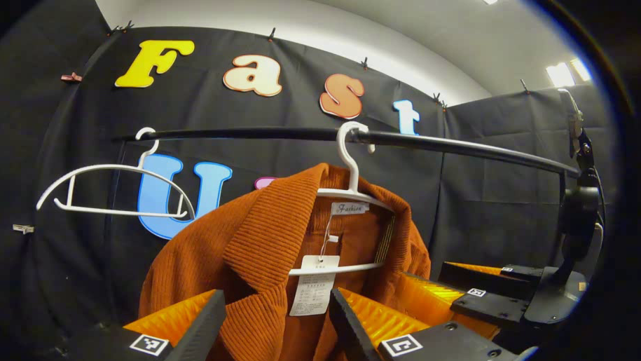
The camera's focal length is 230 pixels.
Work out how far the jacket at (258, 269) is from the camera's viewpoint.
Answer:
14.7 cm.
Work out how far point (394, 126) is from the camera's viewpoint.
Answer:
96.6 cm.
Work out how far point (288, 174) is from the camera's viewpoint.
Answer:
75.1 cm.
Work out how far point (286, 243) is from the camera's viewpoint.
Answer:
16.2 cm.
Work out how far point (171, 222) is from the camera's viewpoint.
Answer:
56.8 cm.
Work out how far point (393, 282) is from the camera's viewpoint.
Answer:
24.1 cm.
